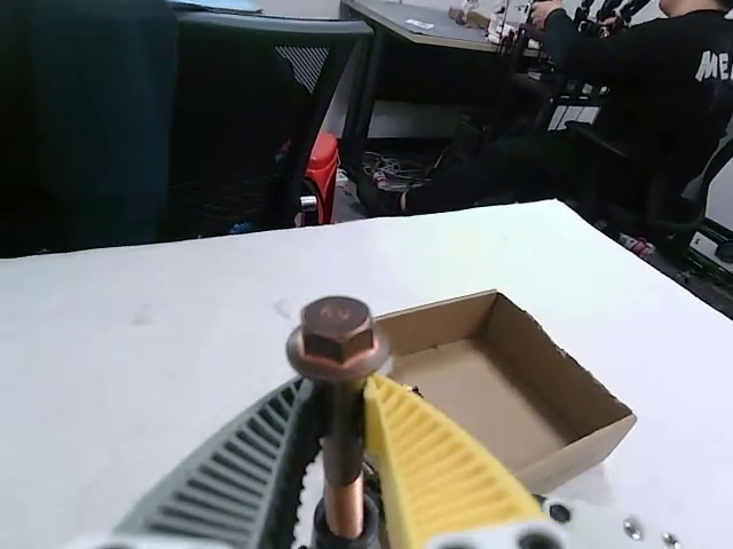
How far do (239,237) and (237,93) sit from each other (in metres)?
0.186

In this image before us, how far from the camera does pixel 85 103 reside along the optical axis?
443mm

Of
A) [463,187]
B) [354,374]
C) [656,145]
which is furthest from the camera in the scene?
[463,187]

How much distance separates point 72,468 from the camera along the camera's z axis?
1.000 ft

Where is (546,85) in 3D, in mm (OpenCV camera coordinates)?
(603, -650, 1758)

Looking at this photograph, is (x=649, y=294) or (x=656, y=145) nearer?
(x=649, y=294)

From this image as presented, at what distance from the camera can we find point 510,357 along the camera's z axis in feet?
1.470

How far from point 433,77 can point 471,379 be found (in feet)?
6.214

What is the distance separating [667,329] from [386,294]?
0.302 metres

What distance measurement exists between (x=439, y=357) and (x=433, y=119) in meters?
2.051

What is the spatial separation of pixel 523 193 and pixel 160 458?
1.591m

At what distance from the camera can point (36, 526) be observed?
27.5cm

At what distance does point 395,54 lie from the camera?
1963 mm

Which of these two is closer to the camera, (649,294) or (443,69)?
(649,294)

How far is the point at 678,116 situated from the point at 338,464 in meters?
1.554

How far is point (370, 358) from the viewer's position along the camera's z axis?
113 millimetres

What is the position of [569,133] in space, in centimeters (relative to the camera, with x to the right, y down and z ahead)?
(64.4, -46.1, 166.4)

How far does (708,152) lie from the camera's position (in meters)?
1.441

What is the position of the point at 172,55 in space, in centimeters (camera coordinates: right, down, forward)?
(-17.8, -20.1, 47.1)

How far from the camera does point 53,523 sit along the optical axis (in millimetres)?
278

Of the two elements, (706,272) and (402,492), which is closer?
(402,492)

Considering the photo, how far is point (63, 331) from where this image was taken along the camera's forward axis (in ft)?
1.274

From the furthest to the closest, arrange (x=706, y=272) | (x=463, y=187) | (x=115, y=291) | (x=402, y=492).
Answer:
1. (x=706, y=272)
2. (x=463, y=187)
3. (x=115, y=291)
4. (x=402, y=492)
